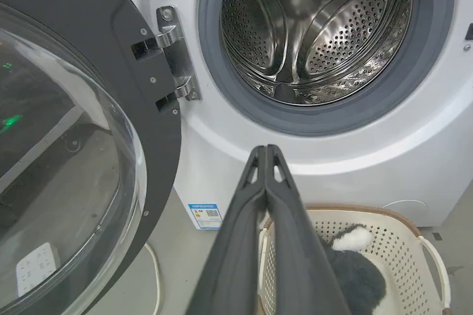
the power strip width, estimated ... 38 mm
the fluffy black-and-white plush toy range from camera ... 432 mm
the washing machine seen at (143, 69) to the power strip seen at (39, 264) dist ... 281 mm
